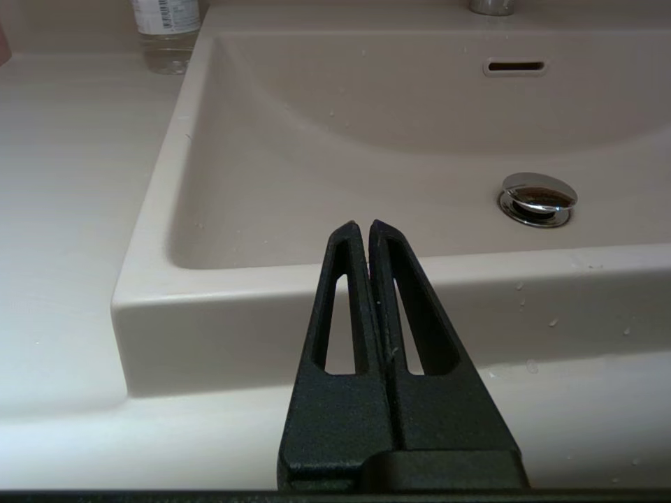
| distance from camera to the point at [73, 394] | 19.2 centimeters |
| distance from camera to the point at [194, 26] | 46.5 centimeters |
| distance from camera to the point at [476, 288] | 17.4 centimeters |
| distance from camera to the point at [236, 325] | 17.1 centimeters |
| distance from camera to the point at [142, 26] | 45.1 centimeters |
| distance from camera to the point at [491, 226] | 41.8 centimeters |
